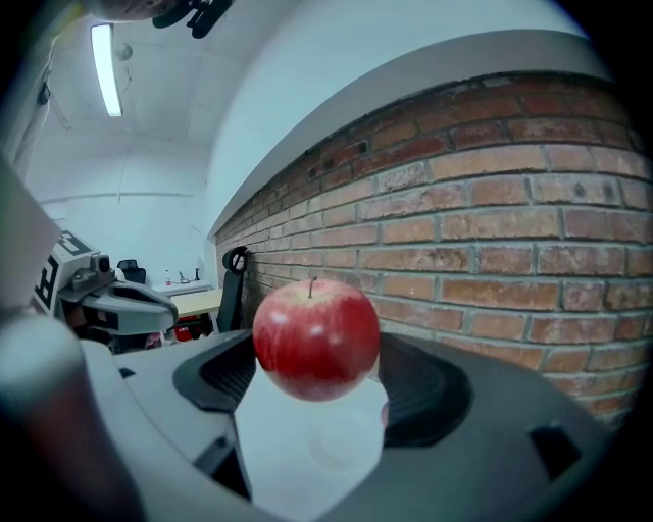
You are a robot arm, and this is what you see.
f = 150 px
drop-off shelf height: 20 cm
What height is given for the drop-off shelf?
The drop-off shelf height is given as 20 cm.
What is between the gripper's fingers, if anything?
A red apple
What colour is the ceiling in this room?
White
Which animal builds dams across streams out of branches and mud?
Beavers build dams across streams out of branches and mud.
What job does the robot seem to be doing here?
Picking up or moving a piece of fruit
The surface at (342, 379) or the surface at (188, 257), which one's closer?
Should be the surface at (342, 379).
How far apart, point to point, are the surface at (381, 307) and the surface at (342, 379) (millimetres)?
Somewhere around 312 millimetres.
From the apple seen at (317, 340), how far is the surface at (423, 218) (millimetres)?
approx 309 millimetres
